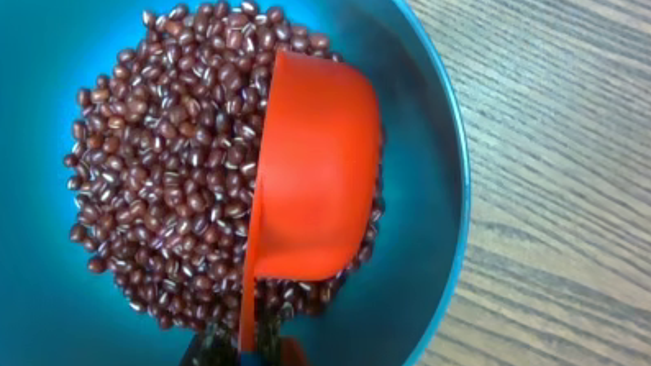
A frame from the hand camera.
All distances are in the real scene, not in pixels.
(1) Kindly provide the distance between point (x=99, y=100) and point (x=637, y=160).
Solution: 22.5cm
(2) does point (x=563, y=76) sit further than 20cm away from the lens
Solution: yes
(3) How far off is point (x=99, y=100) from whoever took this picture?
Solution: 20.3cm
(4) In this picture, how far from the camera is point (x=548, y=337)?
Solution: 24.7cm
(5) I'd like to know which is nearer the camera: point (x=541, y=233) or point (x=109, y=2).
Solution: point (x=109, y=2)
